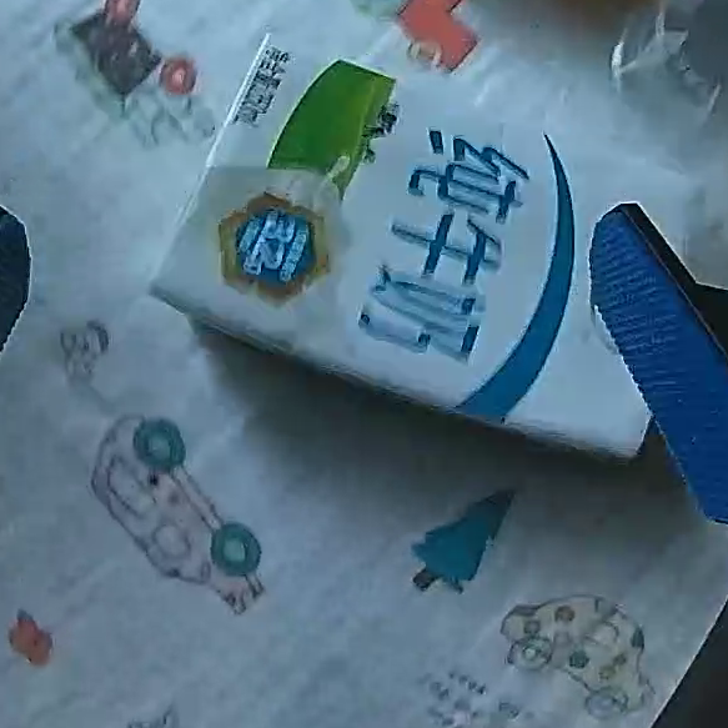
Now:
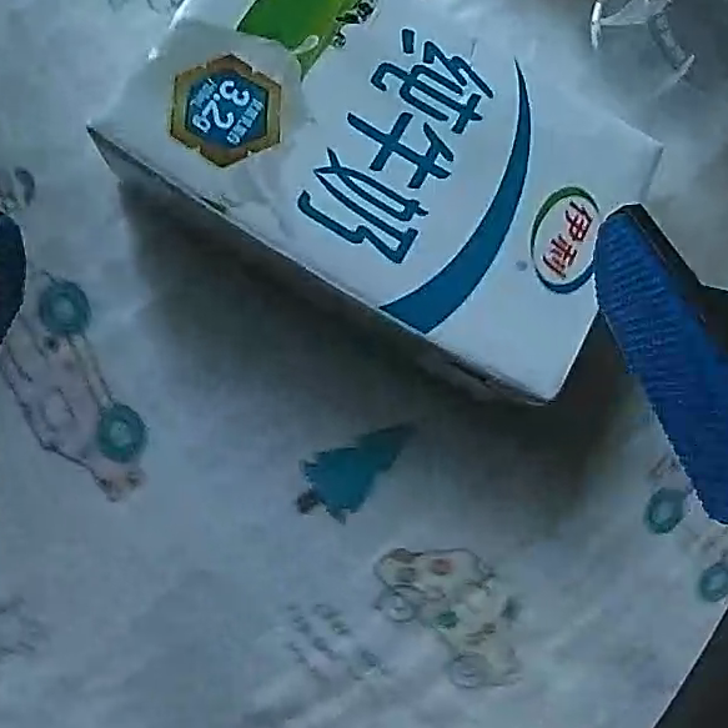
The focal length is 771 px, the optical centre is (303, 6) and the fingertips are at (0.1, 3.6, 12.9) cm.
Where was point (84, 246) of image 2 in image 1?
[167, 384]
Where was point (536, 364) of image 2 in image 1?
[613, 428]
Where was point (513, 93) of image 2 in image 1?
[548, 169]
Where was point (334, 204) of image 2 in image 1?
[393, 318]
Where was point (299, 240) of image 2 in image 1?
[366, 360]
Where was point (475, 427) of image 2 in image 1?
[572, 480]
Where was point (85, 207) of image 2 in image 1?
[161, 347]
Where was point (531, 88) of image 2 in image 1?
[564, 157]
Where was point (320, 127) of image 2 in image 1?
[366, 245]
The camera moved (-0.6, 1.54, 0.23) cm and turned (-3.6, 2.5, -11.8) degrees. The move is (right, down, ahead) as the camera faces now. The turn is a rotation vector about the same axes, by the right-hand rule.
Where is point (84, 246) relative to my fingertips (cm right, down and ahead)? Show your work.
Match in image 1: (167, 384)
Lens distortion: too large to triangulate
Depth ≈ 17.1 cm
Right of the camera ≈ -5.2 cm
Down from the camera ≈ 5.7 cm
Offset = (right, down, depth) - fingertips = (-5.2, 5.7, 17.1) - (0.1, 3.6, 12.9) = (-5.3, 2.1, 4.2) cm
Would the fingertips close on that exact spot? no
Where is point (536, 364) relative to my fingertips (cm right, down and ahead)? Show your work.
Match in image 1: (613, 428)
Lens distortion: too large to triangulate
Depth ≈ 13.1 cm
Right of the camera ≈ 4.5 cm
Down from the camera ≈ 6.8 cm
Offset = (right, down, depth) - fingertips = (4.5, 6.8, 13.1) - (0.1, 3.6, 12.9) = (4.4, 3.2, 0.2) cm
Would the fingertips close on that exact spot? no
